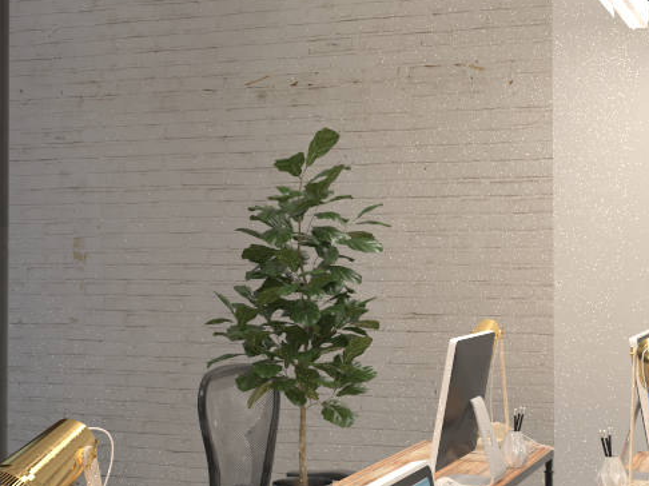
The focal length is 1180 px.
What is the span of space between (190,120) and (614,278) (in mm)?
2186

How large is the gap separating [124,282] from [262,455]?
1868 mm

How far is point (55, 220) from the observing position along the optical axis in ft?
20.0

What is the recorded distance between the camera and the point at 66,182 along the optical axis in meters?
6.08

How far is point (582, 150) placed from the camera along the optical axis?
5058 mm

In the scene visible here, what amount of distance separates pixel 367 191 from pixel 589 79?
3.68 ft

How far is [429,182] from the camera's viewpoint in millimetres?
5327

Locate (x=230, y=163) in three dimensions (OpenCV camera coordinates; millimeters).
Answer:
(-450, -382, 5716)

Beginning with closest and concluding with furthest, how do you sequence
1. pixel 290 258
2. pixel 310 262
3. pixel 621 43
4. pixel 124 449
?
1. pixel 290 258
2. pixel 621 43
3. pixel 310 262
4. pixel 124 449

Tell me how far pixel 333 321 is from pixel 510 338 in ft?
7.25

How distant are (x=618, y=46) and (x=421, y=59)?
0.89 m

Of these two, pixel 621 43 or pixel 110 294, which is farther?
pixel 110 294

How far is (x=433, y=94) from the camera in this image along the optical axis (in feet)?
17.5

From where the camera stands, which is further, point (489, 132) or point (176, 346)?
point (176, 346)

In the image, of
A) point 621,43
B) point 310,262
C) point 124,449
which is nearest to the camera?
point 621,43

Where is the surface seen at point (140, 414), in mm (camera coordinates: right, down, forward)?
(-902, 846, 5895)

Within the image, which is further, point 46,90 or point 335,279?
point 46,90

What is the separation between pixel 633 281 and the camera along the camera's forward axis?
497 cm

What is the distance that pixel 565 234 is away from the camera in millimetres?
5085

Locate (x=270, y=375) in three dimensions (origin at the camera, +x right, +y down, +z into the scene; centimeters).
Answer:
(-13, 33, 296)

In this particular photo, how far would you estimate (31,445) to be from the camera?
1827 mm

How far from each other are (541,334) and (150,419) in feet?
6.58

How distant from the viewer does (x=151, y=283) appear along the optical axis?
588cm
